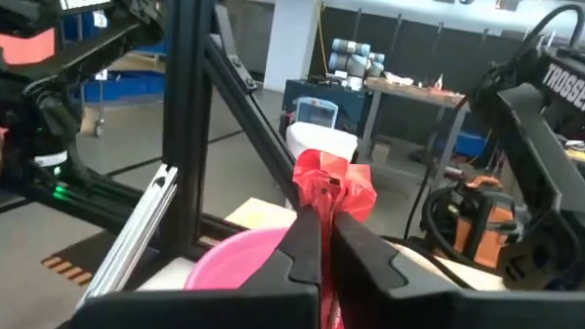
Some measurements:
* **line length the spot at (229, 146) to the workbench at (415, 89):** 6.0 feet
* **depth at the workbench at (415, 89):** 7.0 feet
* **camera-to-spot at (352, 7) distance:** 11.9 feet
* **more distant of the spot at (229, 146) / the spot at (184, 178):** The spot at (229, 146)
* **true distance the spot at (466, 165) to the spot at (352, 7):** 7.0 feet
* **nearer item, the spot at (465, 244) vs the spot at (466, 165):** The spot at (465, 244)
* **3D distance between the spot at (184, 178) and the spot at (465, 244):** 5.2 feet
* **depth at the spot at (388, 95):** 7.7 feet
